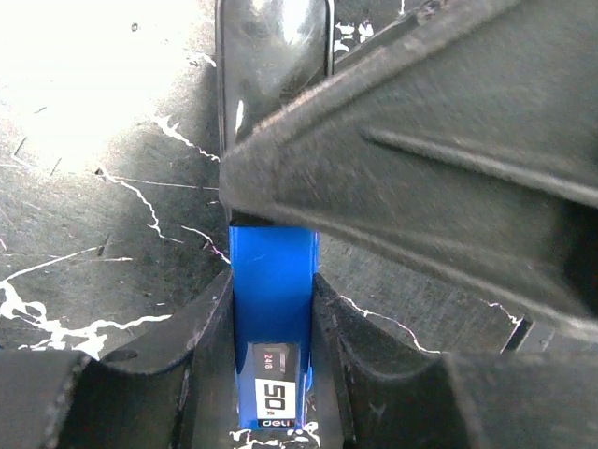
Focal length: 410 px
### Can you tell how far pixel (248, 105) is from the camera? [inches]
It's about 3.6 in away.

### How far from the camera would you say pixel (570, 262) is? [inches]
Its depth is about 3.0 in.

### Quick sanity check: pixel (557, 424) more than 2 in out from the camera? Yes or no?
No.

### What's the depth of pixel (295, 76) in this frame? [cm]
Pixel (295, 76) sits about 9.1 cm away.

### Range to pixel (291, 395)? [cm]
Roughly 13.3 cm.

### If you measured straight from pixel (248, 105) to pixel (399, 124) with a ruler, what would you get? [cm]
Best guess: 3.6 cm.

